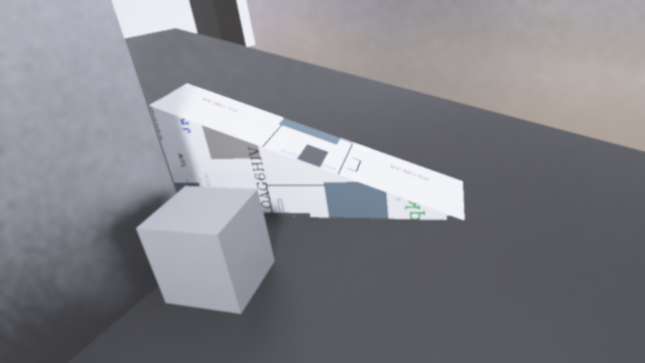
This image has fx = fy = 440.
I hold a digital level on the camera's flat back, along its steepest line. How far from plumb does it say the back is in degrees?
27°.
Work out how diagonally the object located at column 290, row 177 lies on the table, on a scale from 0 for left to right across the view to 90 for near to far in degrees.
14°.
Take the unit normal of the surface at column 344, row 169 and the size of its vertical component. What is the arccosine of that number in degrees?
23°.
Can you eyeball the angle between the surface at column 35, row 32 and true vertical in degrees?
0°.
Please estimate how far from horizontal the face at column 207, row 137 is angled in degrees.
90°.
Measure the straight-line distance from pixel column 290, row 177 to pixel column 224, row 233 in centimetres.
8 centimetres.
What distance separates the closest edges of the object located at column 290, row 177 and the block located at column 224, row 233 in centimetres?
4 centimetres.
